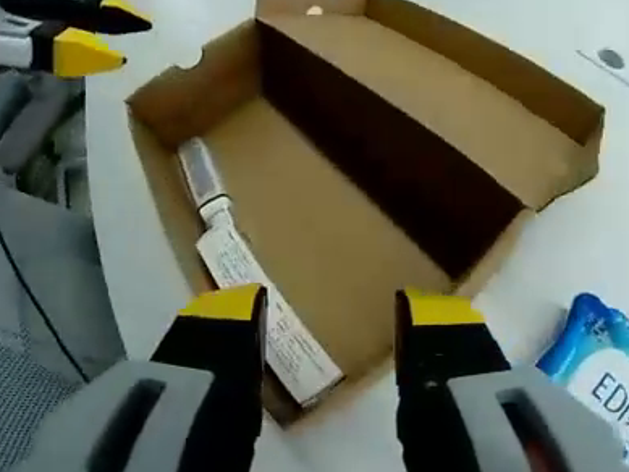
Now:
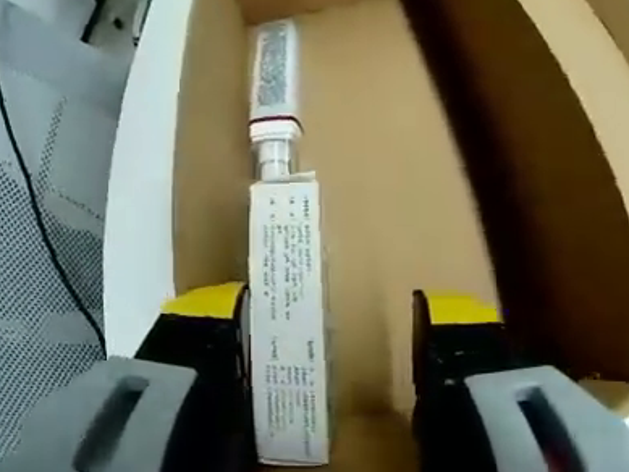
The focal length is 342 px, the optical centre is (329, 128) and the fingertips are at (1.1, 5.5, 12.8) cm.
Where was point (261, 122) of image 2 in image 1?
[205, 205]
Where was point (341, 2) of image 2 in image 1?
[226, 114]
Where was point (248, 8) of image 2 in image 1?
[165, 140]
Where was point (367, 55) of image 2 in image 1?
[259, 142]
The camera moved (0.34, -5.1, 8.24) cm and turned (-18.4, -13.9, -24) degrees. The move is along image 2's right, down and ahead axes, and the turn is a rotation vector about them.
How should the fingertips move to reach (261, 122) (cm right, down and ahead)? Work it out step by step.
Match in image 1: (205, 205)
Lens distortion: small
Without the rotation = (205, 205) rotated by (18.4, 13.9, 24) degrees = (294, 58)
Shift in y = 58 - 122 = -64 px
Pixels from centre = 58 - 128 = -70 px
Depth = (focal length × move down - pixels from centre × move ahead) / shift = (342 × (-5.1) - (-70) × 8.24) / (-64) = (-1744.2 - (-576.8)) / (-64) = -1167.4 / (-64) = 18.2 cm
Right of the camera = (x - centre x) × depth / focal length = (261 - 329) × 18.2 / 342 = -3.6 cm
Down from the camera = (y - centre y) × depth / focal length = (122 - 128) × 18.2 / 342 = -0.3 cm
Offset = (right, down, depth) - fingertips = (-3.6, -0.3, 18.2) - (1.1, 5.5, 12.8) = (-4.7, -5.8, 5.4) cm
Is that point where the fingertips would close? no
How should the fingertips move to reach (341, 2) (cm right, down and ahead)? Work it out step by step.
Match in image 1: (226, 114)
Lens distortion: too large to triangulate
Depth by eye ≈ 25.8 cm
Right of the camera ≈ 0.9 cm
Down from the camera ≈ -10.0 cm
Offset = (right, down, depth) - fingertips = (0.9, -10.0, 25.8) - (1.1, 5.5, 12.8) = (-0.2, -15.5, 13.0) cm
Is that point where the fingertips would close? no
